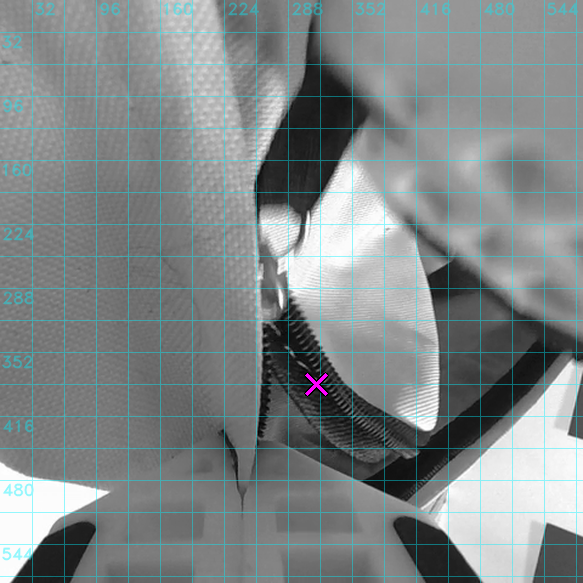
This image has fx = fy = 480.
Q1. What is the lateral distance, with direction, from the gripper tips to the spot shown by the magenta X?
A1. 18 mm right.

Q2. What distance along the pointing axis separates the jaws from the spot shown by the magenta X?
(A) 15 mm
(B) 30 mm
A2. (B) 30 mm

